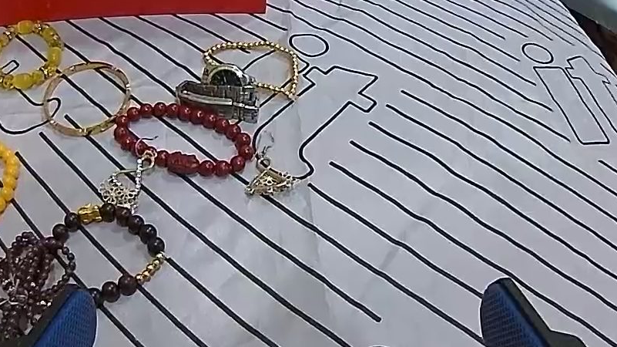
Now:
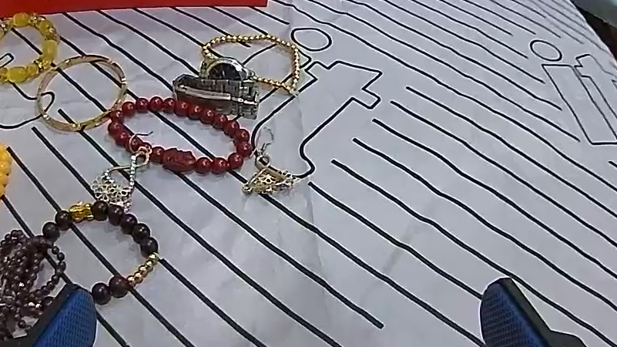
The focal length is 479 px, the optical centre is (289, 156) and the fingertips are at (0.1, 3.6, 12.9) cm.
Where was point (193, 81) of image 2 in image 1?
[196, 87]
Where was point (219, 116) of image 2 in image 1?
[221, 120]
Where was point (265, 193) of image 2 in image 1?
[266, 194]
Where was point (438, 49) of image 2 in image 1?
[432, 53]
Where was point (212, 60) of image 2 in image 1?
[213, 66]
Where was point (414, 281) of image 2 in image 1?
[410, 277]
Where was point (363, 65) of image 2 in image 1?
[360, 70]
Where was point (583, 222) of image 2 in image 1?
[575, 220]
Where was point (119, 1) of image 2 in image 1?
[121, 8]
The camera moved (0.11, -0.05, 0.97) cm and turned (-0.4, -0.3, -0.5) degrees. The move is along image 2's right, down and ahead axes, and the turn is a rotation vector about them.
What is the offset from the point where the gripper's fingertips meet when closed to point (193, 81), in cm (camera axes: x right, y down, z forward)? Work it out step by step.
In image 1: (196, 87)
Lens distortion: small
With the camera's turn undone = (196, 87) rotated by (0.4, 0.3, 0.5) degrees = (199, 83)
Disparity in x = 199 − 193 = 6 px, too small to triangulate
Estimated depth ≈ 25.7 cm
Right of the camera ≈ -5.3 cm
Down from the camera ≈ -4.1 cm
From the fingertips = (right, down, depth) − fingertips = (-5.3, -4.1, 25.7) − (0.1, 3.6, 12.9) = (-5.4, -7.7, 12.8) cm
Between the fingers? no
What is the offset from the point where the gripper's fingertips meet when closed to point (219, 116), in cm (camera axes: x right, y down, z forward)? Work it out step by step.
In image 1: (221, 120)
Lens distortion: small
With the camera's turn undone = (221, 120) rotated by (0.4, 0.3, 0.5) degrees = (224, 116)
Disparity in x = 224 − 219 = 5 px, too small to triangulate
Estimated depth ≈ 24.4 cm
Right of the camera = (x − centre x) × depth ÷ focal length = (219 − 289) × 24.4 ÷ 479 = -3.6 cm
Down from the camera = (y − centre y) × depth ÷ focal length = (116 − 156) × 24.4 ÷ 479 = -2.0 cm
From the fingertips = (right, down, depth) − fingertips = (-3.6, -2.0, 24.4) − (0.1, 3.6, 12.9) = (-3.7, -5.6, 11.5) cm
Between the fingers? no
